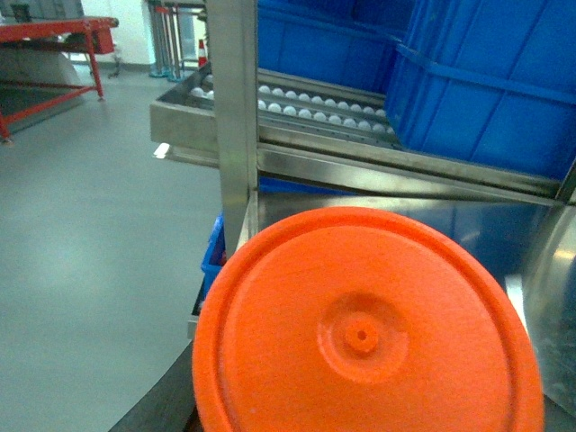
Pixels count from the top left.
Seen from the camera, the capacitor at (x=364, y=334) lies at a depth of 2.7 in.
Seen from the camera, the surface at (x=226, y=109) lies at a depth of 22.5 in.
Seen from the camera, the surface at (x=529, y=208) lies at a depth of 25.5 in.
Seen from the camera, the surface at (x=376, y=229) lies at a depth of 2.9 in.
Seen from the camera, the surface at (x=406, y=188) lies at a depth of 26.0 in.
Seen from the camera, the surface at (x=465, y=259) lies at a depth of 2.8 in.
